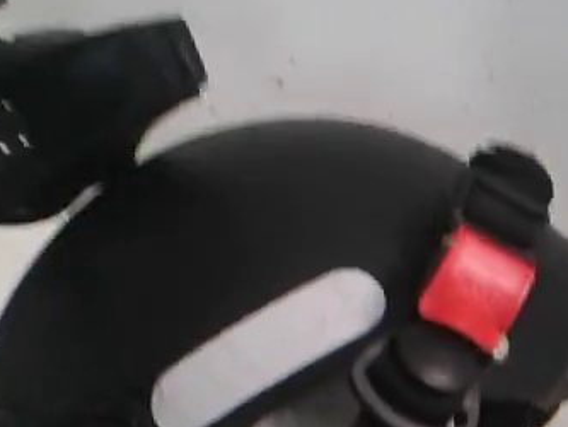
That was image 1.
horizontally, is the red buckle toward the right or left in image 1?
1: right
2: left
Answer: 1
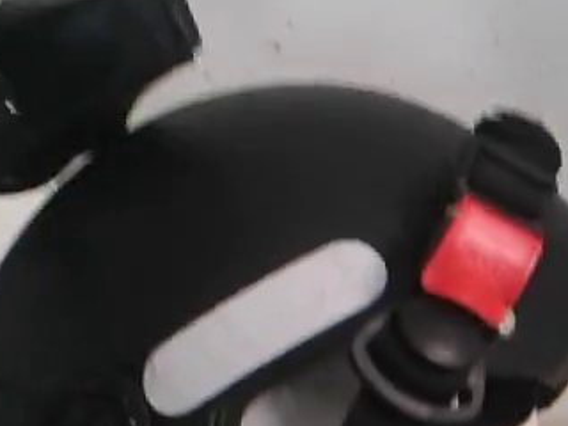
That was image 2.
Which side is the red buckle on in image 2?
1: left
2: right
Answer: 2
